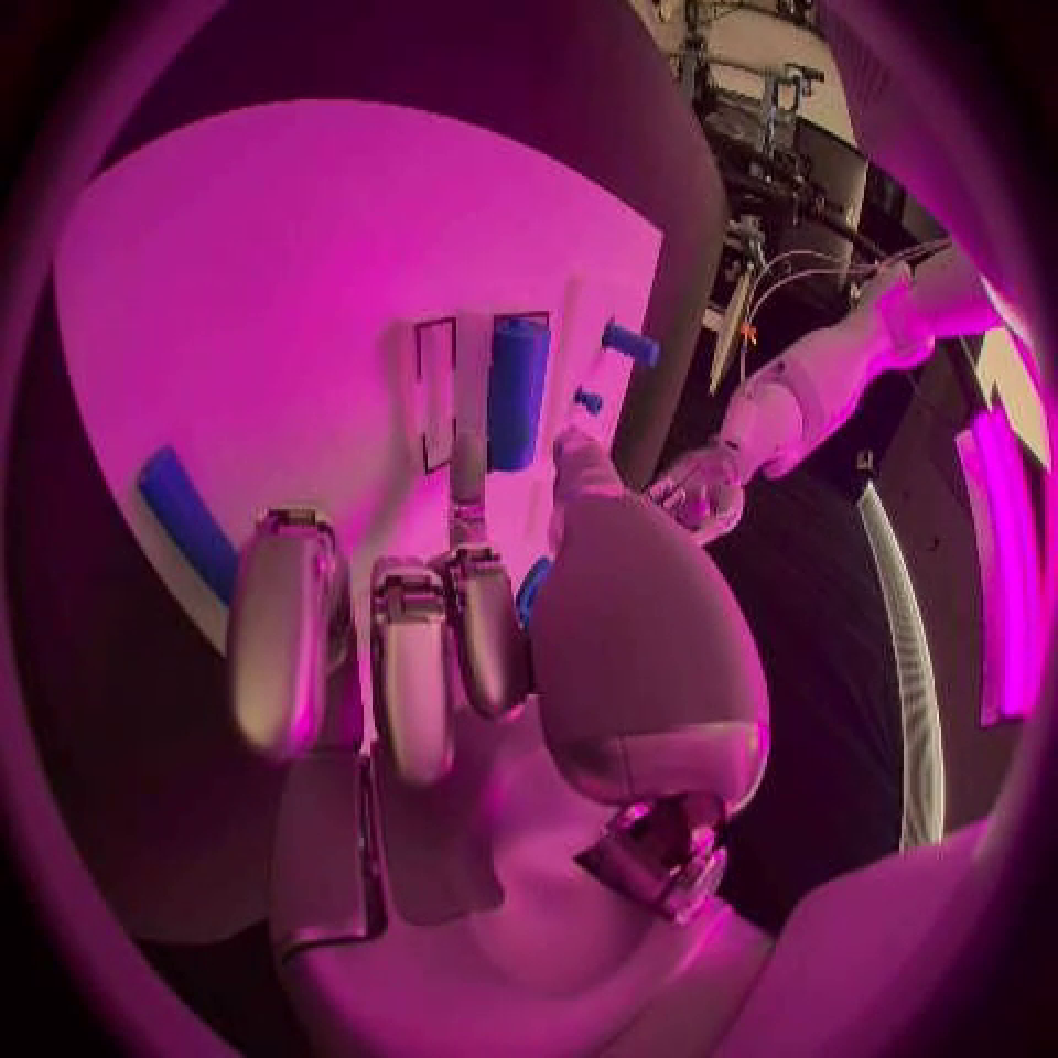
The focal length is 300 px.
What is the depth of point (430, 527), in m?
0.169
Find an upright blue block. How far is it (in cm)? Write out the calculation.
Pixel: (519, 389)
Edge pixels: (490, 390), (543, 394)
Apparent span = sqrt((543 - 490)^2 + (394 - 390)^2) = 53 px
Physical span ≈ 2.5 cm
Distance from the camera = focal length * physical span / apparent span = 300 * 2.5 / 53 = 14.2 cm
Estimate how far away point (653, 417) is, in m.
0.480
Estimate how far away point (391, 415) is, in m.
0.119
